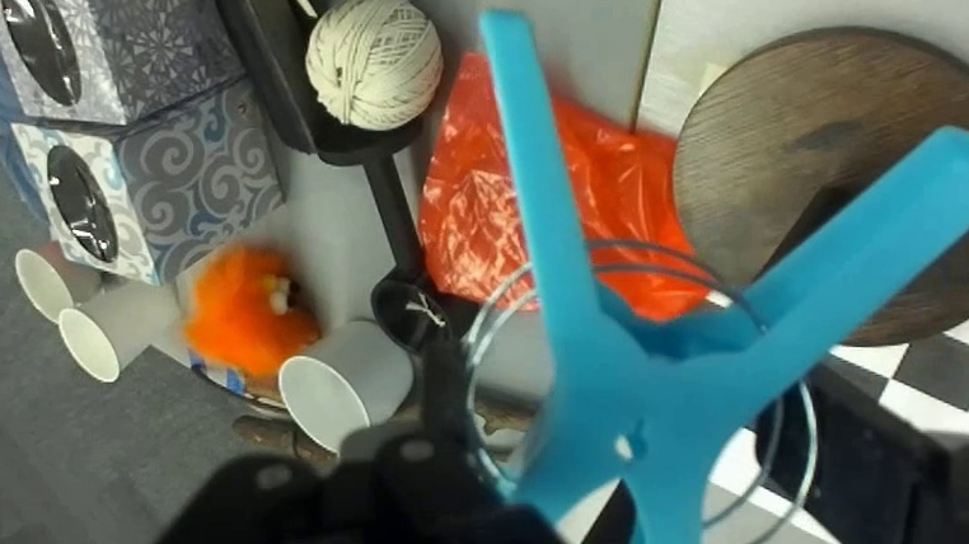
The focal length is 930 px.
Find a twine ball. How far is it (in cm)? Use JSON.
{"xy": [375, 43], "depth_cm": 53.4}
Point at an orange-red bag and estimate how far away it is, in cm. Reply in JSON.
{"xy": [618, 158], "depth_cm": 54.0}
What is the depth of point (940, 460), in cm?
11.9
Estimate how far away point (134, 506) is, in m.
3.393
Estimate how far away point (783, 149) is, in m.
0.477
